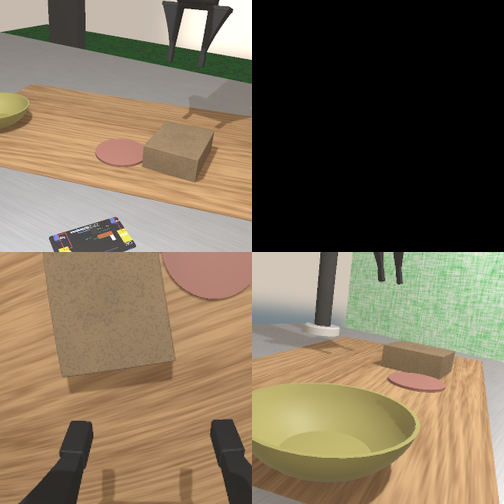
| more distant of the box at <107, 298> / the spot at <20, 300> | spot at <20, 300> |
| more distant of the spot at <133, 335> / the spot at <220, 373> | spot at <220, 373> |
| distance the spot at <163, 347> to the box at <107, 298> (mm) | 52 |
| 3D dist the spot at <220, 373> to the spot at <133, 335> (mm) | 87 |
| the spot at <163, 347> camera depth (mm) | 215 |
